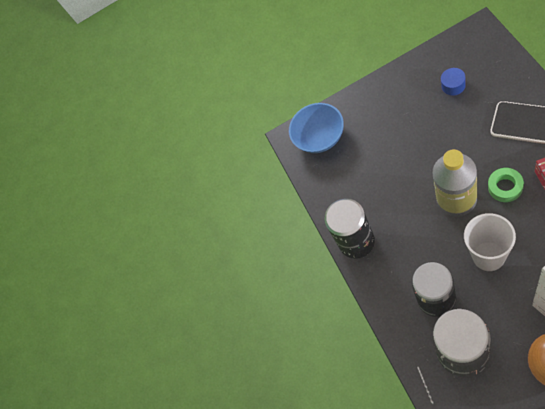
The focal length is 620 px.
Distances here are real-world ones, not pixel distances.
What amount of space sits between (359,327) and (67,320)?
101.2cm

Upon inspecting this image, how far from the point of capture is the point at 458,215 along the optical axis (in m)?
1.08

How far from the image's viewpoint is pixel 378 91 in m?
1.24

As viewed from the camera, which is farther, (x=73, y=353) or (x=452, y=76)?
(x=73, y=353)

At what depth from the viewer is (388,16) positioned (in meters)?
2.26

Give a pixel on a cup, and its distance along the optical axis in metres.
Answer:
(489,240), 1.045 metres

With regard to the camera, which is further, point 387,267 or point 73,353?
point 73,353

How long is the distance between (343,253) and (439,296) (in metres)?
0.22

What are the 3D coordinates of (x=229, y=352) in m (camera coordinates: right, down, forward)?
(-0.134, 0.458, 1.923)

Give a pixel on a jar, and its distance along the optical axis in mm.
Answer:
(434,289), 942 mm

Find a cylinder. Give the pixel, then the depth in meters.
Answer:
(453,81), 1.167 meters

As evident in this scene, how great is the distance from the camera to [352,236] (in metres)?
1.01

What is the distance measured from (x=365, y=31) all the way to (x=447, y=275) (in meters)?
1.51

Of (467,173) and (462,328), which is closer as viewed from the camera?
(462,328)

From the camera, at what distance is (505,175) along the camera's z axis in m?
1.08

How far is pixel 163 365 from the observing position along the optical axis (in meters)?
1.97

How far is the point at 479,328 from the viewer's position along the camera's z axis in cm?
88.3

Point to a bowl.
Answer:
(316, 127)

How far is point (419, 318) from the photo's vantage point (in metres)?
1.04

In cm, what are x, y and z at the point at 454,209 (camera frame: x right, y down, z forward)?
(31.0, 0.9, 106.2)

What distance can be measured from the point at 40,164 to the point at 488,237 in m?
1.94
